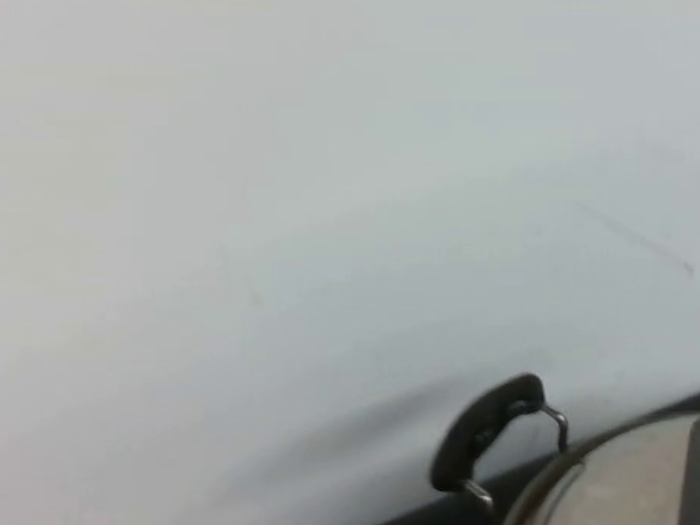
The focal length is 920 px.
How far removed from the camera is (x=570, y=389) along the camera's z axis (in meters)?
0.619

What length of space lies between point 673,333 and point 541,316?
117mm

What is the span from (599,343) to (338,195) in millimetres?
231

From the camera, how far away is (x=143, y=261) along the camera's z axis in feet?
1.500

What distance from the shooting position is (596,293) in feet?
1.879

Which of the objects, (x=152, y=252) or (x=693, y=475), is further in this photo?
(x=152, y=252)

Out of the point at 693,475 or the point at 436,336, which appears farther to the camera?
the point at 436,336

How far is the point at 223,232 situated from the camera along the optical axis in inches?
18.19

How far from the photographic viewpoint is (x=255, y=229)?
0.467 meters

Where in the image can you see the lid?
[600, 521]

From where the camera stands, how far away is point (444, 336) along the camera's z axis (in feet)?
1.811

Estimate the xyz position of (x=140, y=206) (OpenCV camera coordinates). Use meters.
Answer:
(-0.098, -0.026, 0.441)

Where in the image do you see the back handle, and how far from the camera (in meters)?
[485, 429], 0.490 meters

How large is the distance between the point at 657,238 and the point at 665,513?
192mm

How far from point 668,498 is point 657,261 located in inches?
7.20

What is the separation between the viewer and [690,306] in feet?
2.011

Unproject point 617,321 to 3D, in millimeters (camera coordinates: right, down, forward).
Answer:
(174, 38, 596)

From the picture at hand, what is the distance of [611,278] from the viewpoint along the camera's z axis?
1.871ft
